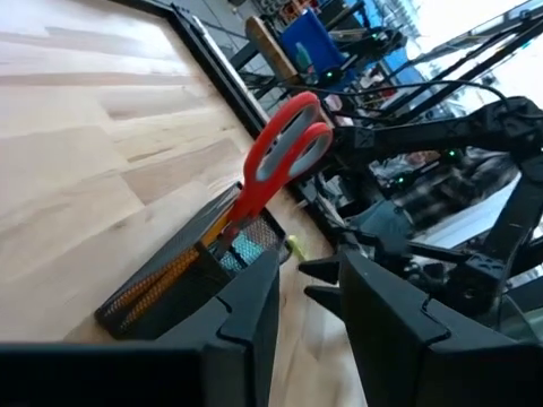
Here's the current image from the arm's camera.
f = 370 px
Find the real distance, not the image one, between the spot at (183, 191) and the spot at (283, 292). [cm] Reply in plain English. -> Between the spot at (183, 191) and the spot at (283, 292), the distance is 17.7cm.
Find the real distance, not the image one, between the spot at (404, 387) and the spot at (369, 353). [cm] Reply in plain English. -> Between the spot at (404, 387) and the spot at (369, 353), the distance is 1.8cm.
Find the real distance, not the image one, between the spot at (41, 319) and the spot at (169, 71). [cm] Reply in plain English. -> Between the spot at (41, 319) and the spot at (169, 71), the distance is 43.0cm.
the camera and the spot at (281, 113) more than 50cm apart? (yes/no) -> No
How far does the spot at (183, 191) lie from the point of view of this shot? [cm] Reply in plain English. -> The estimated depth of the spot at (183, 191) from the camera is 40.8cm.
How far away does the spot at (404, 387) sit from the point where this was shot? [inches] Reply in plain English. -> Along the camera's viewing axis, the spot at (404, 387) is 2.6in out.
